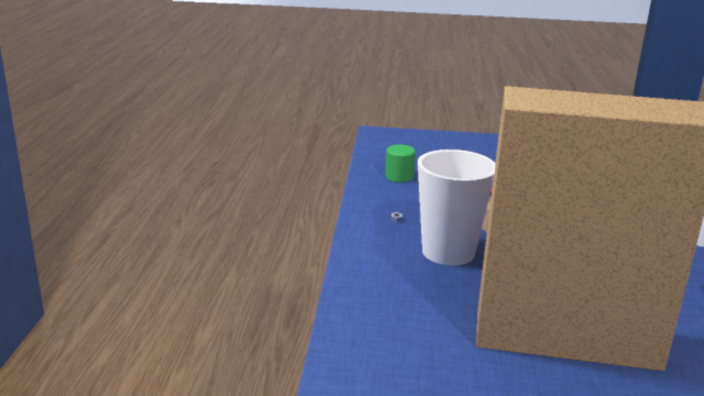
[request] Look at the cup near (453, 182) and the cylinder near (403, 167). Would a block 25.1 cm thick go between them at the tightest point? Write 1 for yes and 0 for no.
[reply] 0
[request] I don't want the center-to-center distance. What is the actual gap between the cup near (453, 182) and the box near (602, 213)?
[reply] 6.0 cm.
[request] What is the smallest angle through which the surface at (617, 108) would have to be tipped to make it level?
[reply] 0°.
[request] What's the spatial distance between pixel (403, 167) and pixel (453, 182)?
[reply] 19.3 cm.
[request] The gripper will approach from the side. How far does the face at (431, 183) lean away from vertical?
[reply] 7°.
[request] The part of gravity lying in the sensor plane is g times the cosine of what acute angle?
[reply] 25°.
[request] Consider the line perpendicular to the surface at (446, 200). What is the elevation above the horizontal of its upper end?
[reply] 7°.
